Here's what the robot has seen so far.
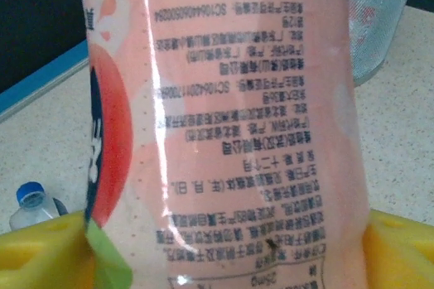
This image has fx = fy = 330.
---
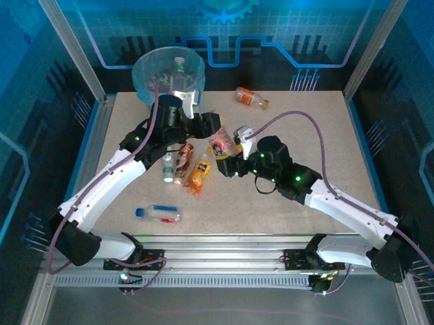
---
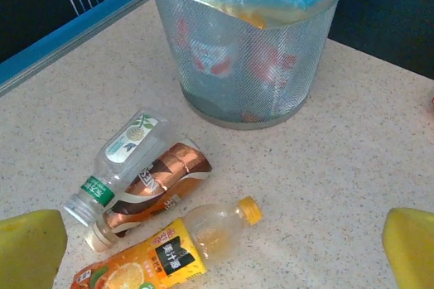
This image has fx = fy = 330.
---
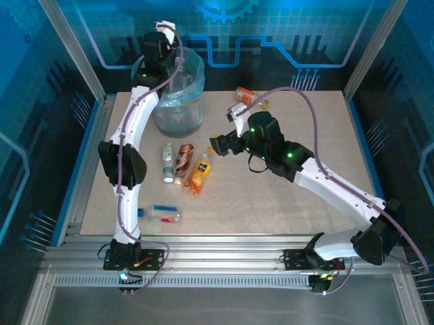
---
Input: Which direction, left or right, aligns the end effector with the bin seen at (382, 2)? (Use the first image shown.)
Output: right
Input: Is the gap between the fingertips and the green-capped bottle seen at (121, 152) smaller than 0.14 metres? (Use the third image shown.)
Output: no
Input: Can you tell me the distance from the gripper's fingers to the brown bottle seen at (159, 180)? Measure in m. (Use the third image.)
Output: approx. 0.294 metres
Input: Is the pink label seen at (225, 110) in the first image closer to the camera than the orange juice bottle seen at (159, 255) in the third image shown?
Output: yes
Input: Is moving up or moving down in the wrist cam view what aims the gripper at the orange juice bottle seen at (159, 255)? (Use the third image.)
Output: down
